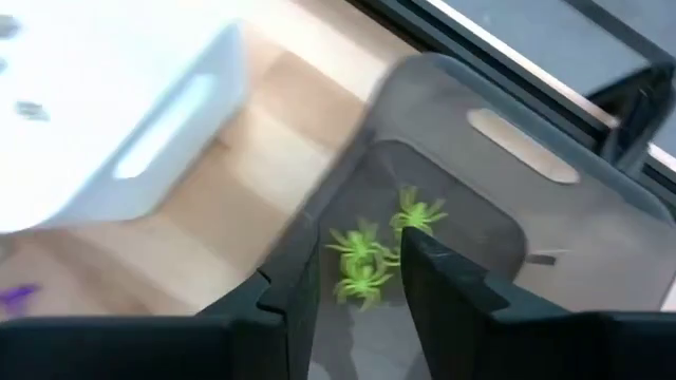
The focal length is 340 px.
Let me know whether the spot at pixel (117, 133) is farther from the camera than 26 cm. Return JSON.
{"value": false}

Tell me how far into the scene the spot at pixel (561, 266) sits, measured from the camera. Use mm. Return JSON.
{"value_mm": 198}

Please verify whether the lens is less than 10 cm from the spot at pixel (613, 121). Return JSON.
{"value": false}

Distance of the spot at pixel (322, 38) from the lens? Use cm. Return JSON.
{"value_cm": 22.8}

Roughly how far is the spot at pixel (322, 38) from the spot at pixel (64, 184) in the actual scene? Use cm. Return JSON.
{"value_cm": 17.0}

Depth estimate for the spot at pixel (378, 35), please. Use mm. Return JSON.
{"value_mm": 230}

